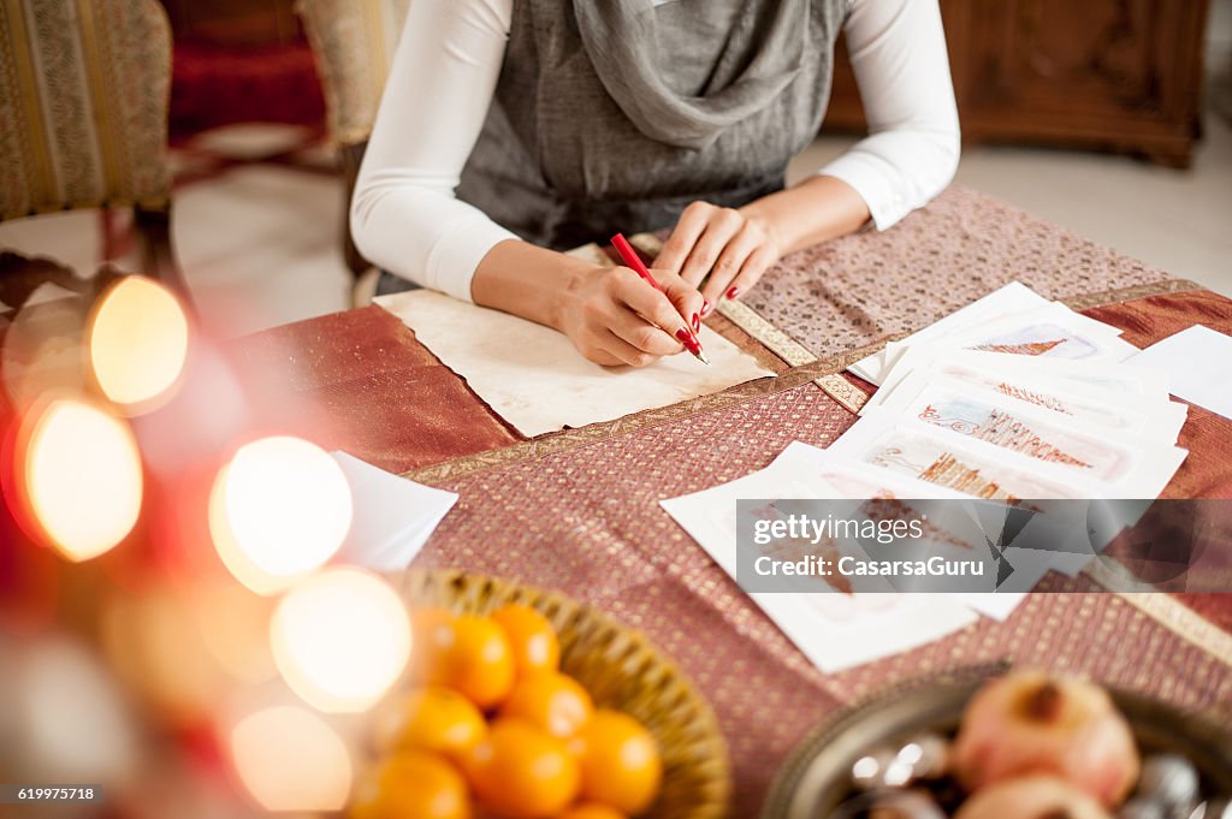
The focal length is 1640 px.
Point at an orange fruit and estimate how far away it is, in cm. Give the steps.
Position in the image: (432, 723)
Opposite edges: (378, 728), (483, 719)
Size in the image = √((483 − 378)² + (728 − 719)²) = 105 px
Real size ≈ 5.8 cm
Depth = focal length × real size / size in the image = 1640 × 5.8 / 105 = 90.6 cm
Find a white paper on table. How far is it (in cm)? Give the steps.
Position in the image: (558, 367)
Opposite edges: (373, 301), (773, 374)
Size in the image = √((773 − 373)² + (374 − 301)²) = 407 px
Real size ≈ 33.5 cm
Depth = focal length × real size / size in the image = 1640 × 33.5 / 407 = 135.0 cm
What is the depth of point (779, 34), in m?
1.599
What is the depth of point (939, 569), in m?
1.096
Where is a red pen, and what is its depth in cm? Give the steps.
Position in the image: (647, 276)
Opposite edges: (615, 236), (706, 363)
Size in the image = √((706 − 615)² + (363 − 236)²) = 156 px
Real size ≈ 13.5 cm
Depth = focal length × real size / size in the image = 1640 × 13.5 / 156 = 141.9 cm
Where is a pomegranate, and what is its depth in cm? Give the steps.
Position in the image: (1047, 735)
Opposite edges: (961, 725), (1136, 751)
Size in the image = √((1136 − 961)² + (751 − 725)²) = 177 px
Real size ≈ 9.6 cm
Depth = focal length × real size / size in the image = 1640 × 9.6 / 177 = 88.9 cm
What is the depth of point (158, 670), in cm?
99.8
